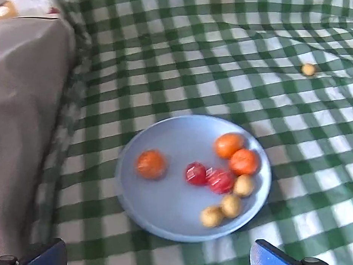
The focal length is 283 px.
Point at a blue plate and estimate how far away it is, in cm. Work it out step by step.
Location: (169, 224)
Edge pixels: (115, 178), (272, 178)
Size in the image = 272 - 115 = 157 px
Actual size: about 20.1 cm
Distance from the camera = focal length * actual size / size in the image = 283 * 20.1 / 157 = 36.2 cm
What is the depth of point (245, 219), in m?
0.313
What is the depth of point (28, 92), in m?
0.363
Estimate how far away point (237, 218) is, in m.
0.330
